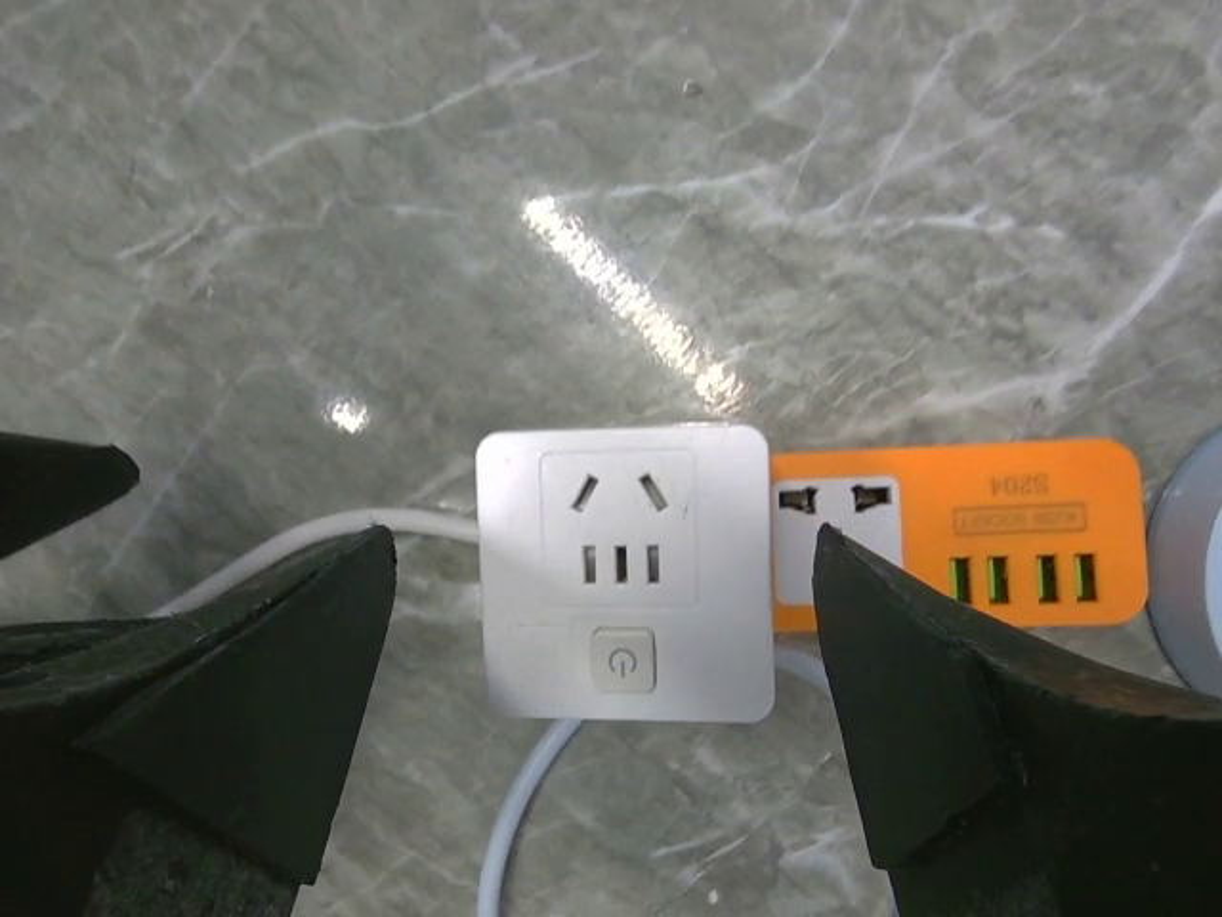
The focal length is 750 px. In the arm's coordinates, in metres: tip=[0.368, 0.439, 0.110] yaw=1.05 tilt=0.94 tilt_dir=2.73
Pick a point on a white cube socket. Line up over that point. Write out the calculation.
White cube socket: pixel (625, 553)
Spot straight below the gripper: (598, 547)
Error right in the image ≈ 0.005 m
Error up in the image ≈ -0.001 m
Image right, in the arm's axes = (cos(yaw), sin(yaw)) = (cos(1.05), sin(1.05)) = (0.498, 0.867)
Image up, in the arm's axes = (-sin(yaw), cos(yaw)) = (-0.867, 0.498)
Move = error right · image right + error up · image up = 0.005 · (0.498, 0.867) + (-0.001) · (-0.867, 0.498) = (0.003, 0.004) m
Target = tip + move = (0.368, 0.439) + (0.003, 0.004) = (0.371, 0.443) m
Distance to move = √(0.003² + 0.004²) = 0.005 m
Lined up before moving (within 0.02 m)? 0.005 < 0.02, so yes
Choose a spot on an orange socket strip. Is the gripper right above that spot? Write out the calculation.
Orange socket strip: pixel (1024, 530)
Spot straight below the gripper: (598, 547)
Error right in the image ≈ 0.102 m
Error up in the image ≈ 0.002 m
Image right, in the arm's axes = (cos(yaw), sin(yaw)) = (cos(1.05), sin(1.05)) = (0.498, 0.867)
Image up, in the arm's axes = (-sin(yaw), cos(yaw)) = (-0.867, 0.498)
Move = error right · image right + error up · image up = 0.102 · (0.498, 0.867) + 0.002 · (-0.867, 0.498) = (0.049, 0.089) m
Target = tip + move = (0.368, 0.439) + (0.049, 0.089) = (0.417, 0.528) m
Distance to move = √(0.049² + 0.089²) = 0.102 m
Lined up (within 0.02 m)? 0.102 ≥ 0.02, so no
